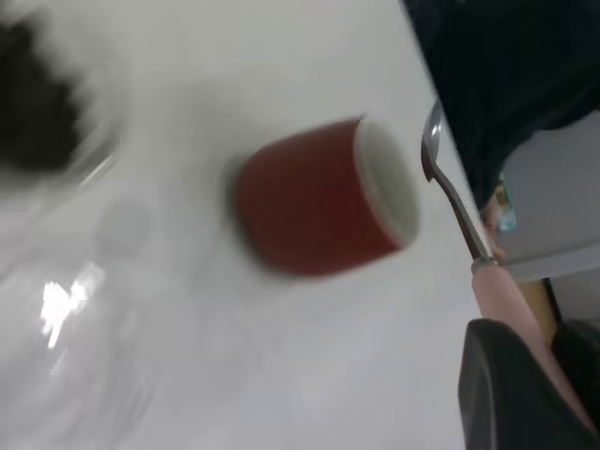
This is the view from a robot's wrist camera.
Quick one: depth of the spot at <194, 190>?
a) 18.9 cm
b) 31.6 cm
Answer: b)
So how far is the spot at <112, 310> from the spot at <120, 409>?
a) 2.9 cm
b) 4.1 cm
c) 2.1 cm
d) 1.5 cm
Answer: b)
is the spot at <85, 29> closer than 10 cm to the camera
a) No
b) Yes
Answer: a)
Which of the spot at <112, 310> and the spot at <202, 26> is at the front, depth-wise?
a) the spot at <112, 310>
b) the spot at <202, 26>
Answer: a)
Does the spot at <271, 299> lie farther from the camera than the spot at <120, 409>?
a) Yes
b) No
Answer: a)
